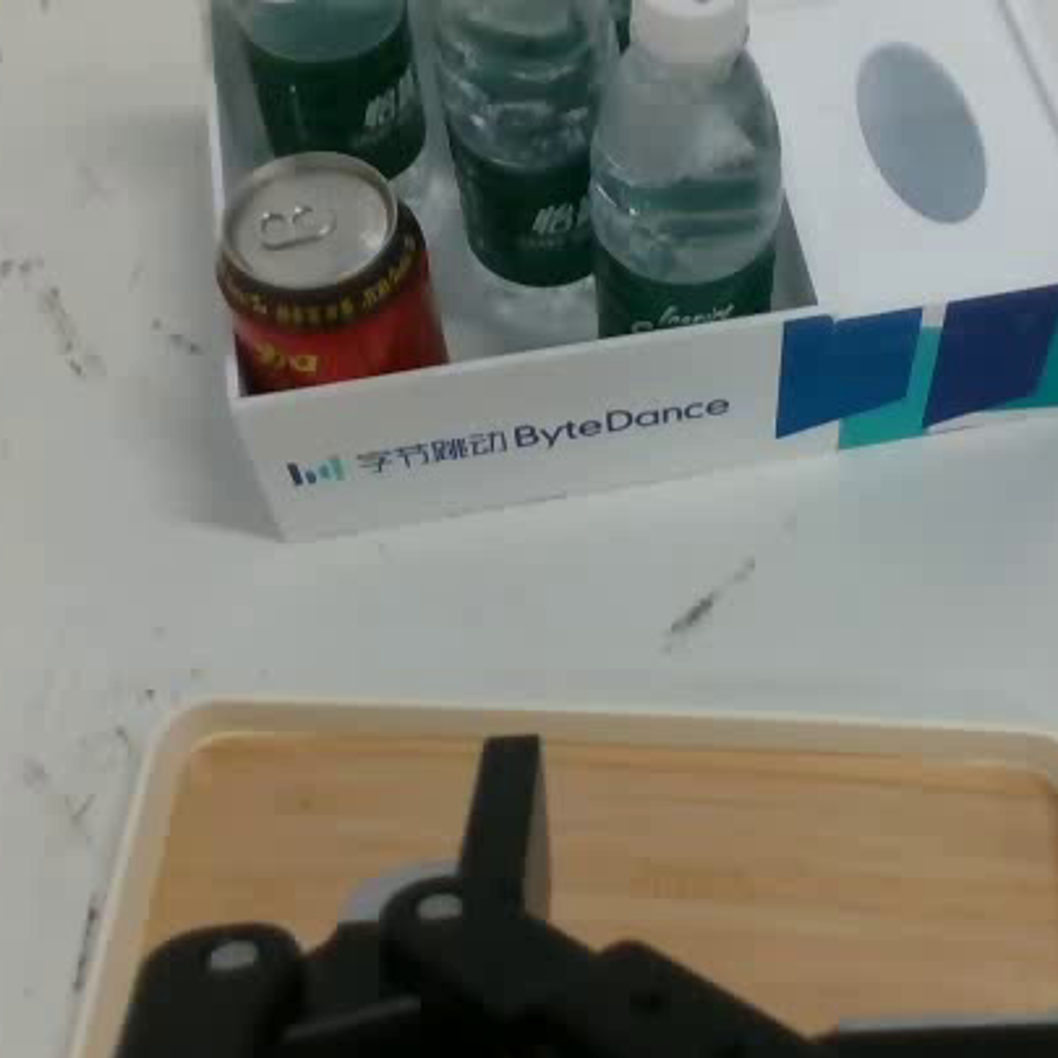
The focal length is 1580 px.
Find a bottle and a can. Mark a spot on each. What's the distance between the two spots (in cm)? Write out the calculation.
Bottle: pixel (685, 205), depth ≈ 46.7 cm
Can: pixel (325, 272), depth ≈ 47.0 cm
Difference in the image plane ≈ 10.9 cm
Depth difference = 47.0 - 46.7 = 0.3 cm
Straight-line distance = √(difference in the image plane² + depth difference²) = √(10.9² + 0.3²) = 10.9 cm
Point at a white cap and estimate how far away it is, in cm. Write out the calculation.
Location: (690, 3)
Opposite edges: (633, 11), (748, 11)
Span in the image = 748 - 633 = 115 px
Actual span ≈ 3.1 cm
Depth = focal length · actual span / span in the image = 1580 · 3.1 / 115 = 42.6 cm
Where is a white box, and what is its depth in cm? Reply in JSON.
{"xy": [946, 322], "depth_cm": 52.0}
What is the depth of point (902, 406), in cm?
55.6
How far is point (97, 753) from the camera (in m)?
0.52
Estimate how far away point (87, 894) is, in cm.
49.6
